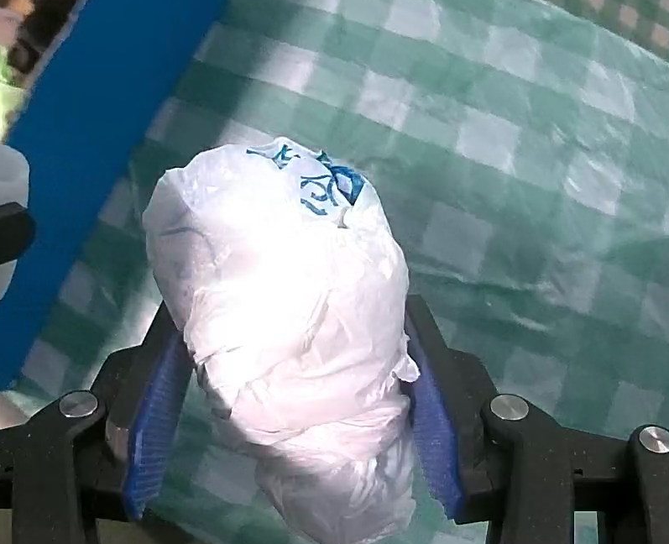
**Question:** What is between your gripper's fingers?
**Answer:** A bundled-up white plastic bag

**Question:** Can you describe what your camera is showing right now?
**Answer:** A wadded white plastic bag with some blue printing sits between two black gripper fingers with blue pads, above a green and white checkered covering with a blue edge of something at the left.

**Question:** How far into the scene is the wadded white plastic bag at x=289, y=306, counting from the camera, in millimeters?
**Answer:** 85 millimetres

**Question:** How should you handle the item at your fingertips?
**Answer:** Grip it gently but securely around the middle, since the thin plastic could tear or slip.

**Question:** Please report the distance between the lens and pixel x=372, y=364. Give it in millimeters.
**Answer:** 90 millimetres

